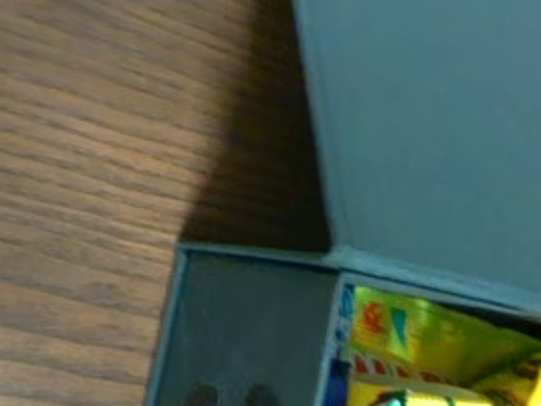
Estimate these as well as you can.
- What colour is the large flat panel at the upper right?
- Dull blue-grey
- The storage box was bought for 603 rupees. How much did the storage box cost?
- The storage box cost 603 rupees.
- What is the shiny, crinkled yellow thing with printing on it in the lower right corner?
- It looks like a printed packet or wrapper, such as one for a snack or sweets.
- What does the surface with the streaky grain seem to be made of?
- It seems to be made of wood, or something with a wood-grain finish.
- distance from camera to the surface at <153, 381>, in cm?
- 21.6 cm.
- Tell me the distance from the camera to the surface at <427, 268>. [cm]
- Close to 18.1 cm.
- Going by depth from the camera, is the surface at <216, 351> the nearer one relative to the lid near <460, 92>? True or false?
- true
